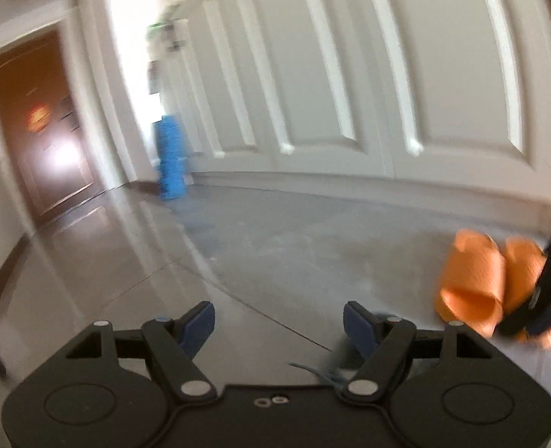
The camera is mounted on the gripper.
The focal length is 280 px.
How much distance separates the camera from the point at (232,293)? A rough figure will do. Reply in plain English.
The camera sees the point at (232,293) at a depth of 57 cm.
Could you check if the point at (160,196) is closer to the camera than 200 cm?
yep
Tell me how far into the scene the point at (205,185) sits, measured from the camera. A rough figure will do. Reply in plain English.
The point at (205,185) is at a depth of 143 cm.
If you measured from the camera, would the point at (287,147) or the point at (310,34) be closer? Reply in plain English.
Checking the point at (287,147) against the point at (310,34), the one with less depth is the point at (310,34).
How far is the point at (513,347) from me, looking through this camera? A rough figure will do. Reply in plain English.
The camera sees the point at (513,347) at a depth of 26 cm.
